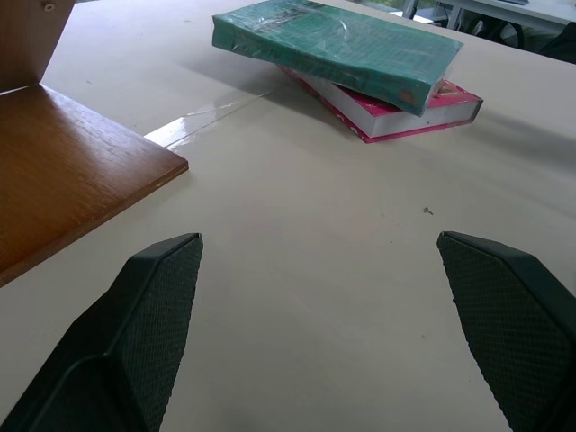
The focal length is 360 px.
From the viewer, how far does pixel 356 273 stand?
0.198m

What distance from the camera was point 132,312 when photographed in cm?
6.1

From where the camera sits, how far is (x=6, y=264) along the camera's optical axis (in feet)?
0.572

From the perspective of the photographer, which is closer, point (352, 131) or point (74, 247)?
point (74, 247)

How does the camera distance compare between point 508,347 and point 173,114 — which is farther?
point 173,114

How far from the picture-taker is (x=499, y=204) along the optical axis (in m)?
0.265

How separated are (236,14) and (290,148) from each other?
16.6cm

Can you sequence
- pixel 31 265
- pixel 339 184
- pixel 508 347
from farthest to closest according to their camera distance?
pixel 339 184, pixel 31 265, pixel 508 347

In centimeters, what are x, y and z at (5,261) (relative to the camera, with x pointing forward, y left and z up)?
(17.5, 14.1, -2.2)

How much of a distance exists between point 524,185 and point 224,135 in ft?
0.817

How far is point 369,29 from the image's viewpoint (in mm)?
368

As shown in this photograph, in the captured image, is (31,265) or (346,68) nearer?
(31,265)

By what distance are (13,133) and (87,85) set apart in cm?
9.4

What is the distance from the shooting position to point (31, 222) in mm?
195

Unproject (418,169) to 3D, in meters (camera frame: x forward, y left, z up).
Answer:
(0.289, -0.107, 0.039)

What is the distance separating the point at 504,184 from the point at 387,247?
0.463ft

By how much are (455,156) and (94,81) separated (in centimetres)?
33.9

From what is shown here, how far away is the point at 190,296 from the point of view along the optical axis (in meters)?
0.092

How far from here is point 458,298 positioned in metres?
0.093

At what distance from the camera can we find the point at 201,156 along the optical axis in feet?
0.877

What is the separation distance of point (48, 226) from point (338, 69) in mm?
243

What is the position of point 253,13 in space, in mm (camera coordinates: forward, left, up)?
(364, 36, 212)

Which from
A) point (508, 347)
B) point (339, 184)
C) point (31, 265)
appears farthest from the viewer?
point (339, 184)
